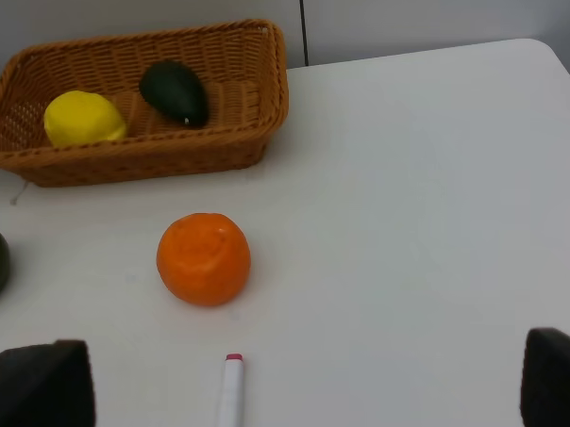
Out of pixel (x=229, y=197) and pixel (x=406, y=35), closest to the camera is pixel (x=229, y=197).
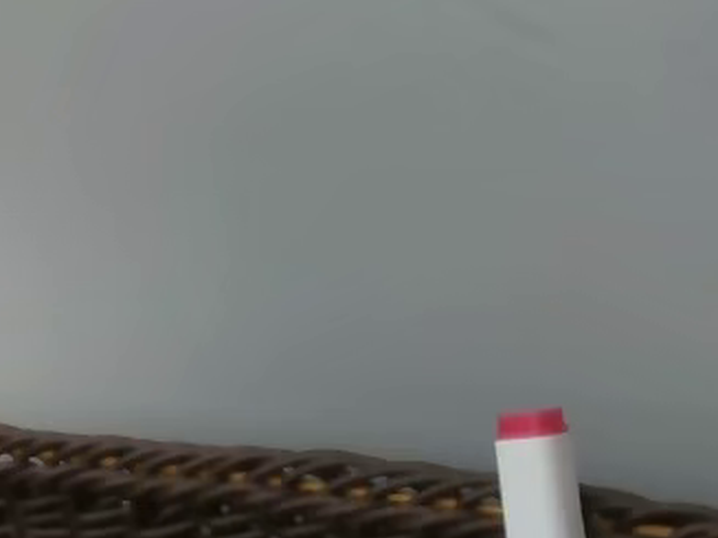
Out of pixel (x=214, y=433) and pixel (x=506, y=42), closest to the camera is pixel (x=506, y=42).
